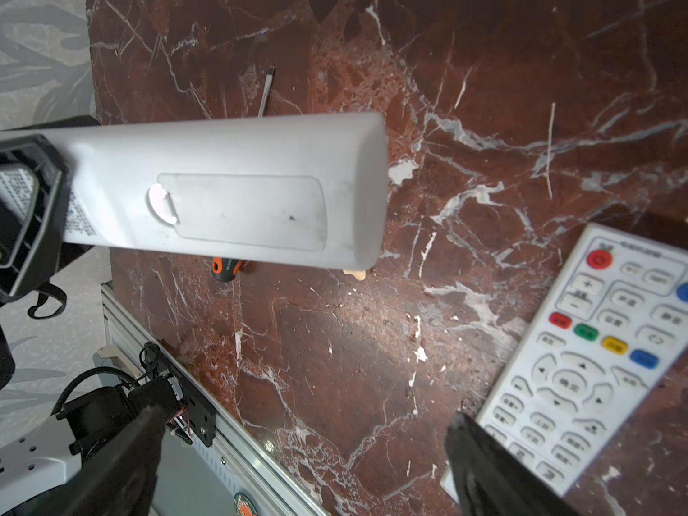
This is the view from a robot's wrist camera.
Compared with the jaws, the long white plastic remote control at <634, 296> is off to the right.
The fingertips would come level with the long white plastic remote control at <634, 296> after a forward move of 4.9 centimetres.
